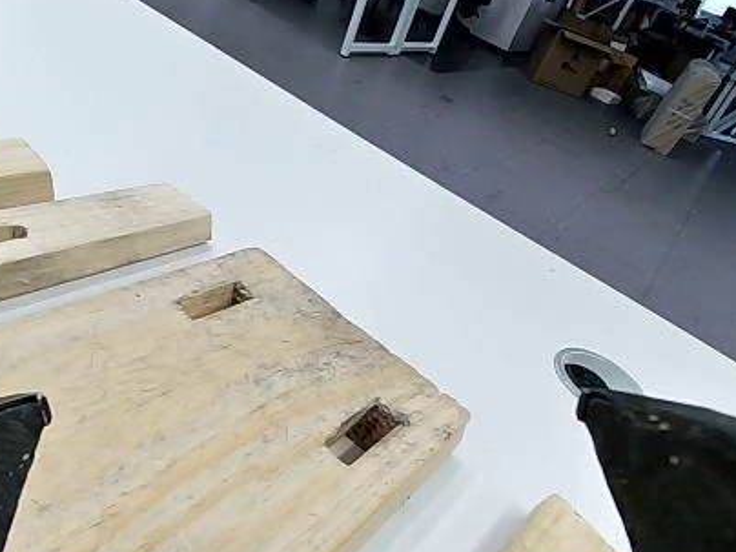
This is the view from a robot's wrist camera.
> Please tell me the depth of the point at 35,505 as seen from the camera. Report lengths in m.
0.137
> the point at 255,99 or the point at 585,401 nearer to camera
point at 585,401
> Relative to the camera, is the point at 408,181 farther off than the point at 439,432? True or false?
true
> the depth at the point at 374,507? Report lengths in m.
0.177
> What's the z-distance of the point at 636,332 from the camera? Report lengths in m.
0.401
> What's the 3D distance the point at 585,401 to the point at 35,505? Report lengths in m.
0.140
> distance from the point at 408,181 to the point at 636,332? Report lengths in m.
0.206
